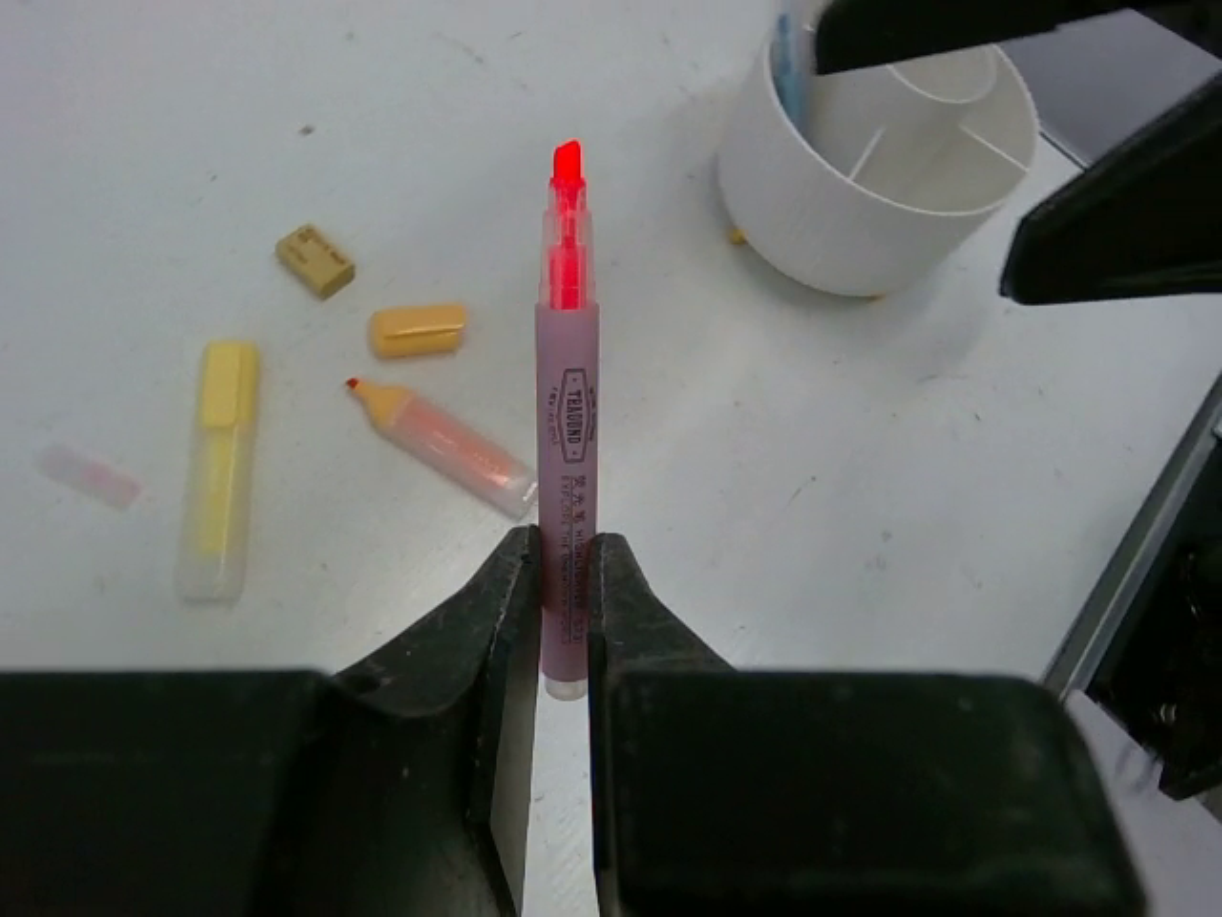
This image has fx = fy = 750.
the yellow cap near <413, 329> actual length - 4.6 cm
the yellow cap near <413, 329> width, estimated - 2.2 cm
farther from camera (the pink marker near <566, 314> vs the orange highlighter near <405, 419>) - The orange highlighter
